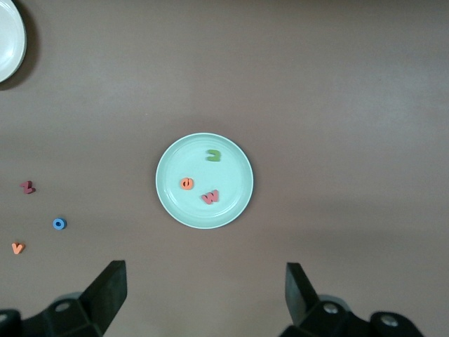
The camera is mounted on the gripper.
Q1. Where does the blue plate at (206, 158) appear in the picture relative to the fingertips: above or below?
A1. above

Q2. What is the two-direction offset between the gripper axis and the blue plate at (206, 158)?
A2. left 26 millimetres / up 36 millimetres

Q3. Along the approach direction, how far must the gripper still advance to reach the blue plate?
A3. 409 millimetres

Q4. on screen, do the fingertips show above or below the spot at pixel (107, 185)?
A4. below

